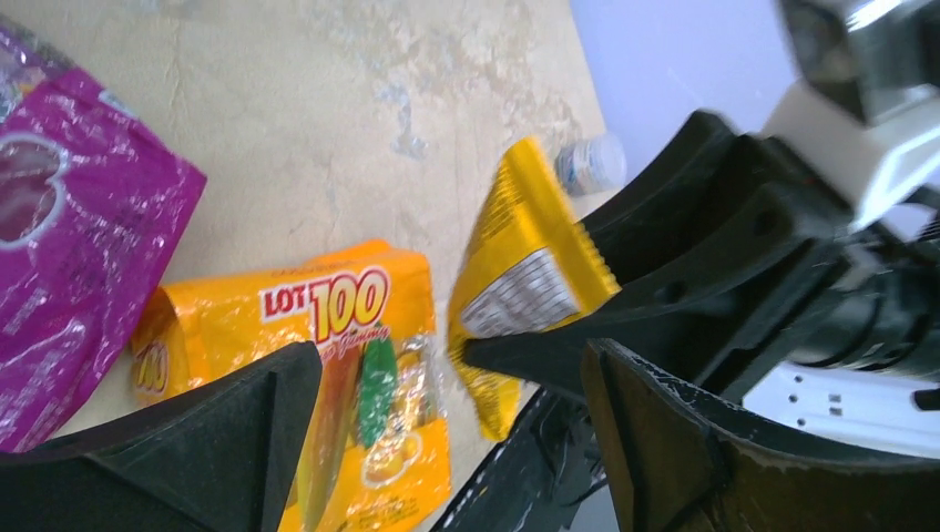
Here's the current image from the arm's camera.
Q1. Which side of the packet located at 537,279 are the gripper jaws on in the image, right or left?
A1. left

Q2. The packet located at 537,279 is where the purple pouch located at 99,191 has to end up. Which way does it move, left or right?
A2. right

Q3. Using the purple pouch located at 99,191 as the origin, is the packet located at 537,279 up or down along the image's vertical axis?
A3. down

